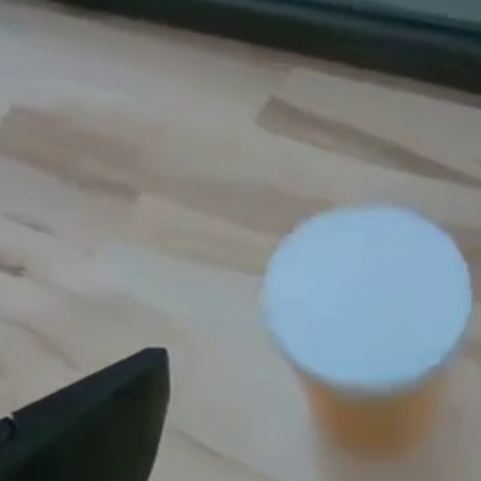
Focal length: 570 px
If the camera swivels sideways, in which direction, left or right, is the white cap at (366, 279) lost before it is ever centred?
left
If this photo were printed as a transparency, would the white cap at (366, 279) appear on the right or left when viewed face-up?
right
